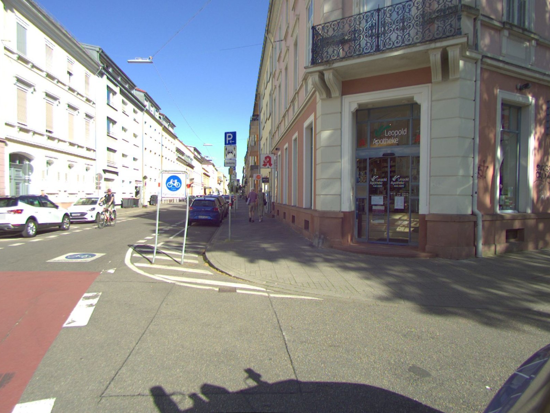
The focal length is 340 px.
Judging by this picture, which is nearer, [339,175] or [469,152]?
[469,152]

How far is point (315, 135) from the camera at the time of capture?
33.3 ft

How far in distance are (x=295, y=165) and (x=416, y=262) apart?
7.76 meters

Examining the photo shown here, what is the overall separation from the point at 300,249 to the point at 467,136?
14.4 feet

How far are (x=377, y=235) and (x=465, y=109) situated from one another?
4.46 m

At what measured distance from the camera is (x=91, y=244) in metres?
10.1

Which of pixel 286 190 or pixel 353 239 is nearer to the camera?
pixel 353 239

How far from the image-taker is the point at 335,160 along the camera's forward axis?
8.77 metres

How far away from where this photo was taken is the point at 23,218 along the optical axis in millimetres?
11580

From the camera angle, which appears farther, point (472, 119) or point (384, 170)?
point (384, 170)

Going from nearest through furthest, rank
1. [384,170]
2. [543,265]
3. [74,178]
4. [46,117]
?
1. [543,265]
2. [384,170]
3. [46,117]
4. [74,178]

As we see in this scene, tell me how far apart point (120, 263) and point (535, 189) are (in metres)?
10.2

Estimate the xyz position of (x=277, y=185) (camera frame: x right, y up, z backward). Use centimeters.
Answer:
(13, 117, -1993)

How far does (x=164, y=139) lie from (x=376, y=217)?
5172cm

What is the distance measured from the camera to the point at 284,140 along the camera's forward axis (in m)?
17.3

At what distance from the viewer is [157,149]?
5042 cm

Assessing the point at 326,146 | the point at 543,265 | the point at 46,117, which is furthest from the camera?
the point at 46,117

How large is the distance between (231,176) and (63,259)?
14.8 m

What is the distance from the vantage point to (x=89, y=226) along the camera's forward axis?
15.5m

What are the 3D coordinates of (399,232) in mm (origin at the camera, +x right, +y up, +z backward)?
(3834, -764, -10834)

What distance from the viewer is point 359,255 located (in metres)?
7.91

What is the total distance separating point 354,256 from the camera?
7.65 metres

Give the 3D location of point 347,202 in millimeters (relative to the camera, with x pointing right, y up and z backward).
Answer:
(1794, 103, -8702)
